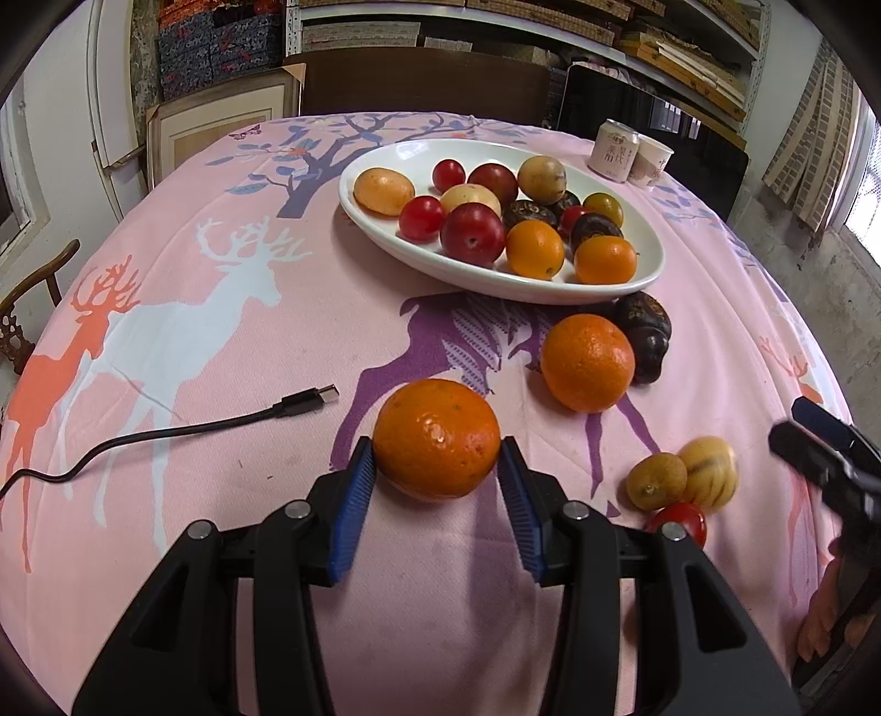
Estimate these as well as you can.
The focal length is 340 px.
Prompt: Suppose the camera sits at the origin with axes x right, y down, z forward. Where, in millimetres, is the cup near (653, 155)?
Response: (331, -315, 363)

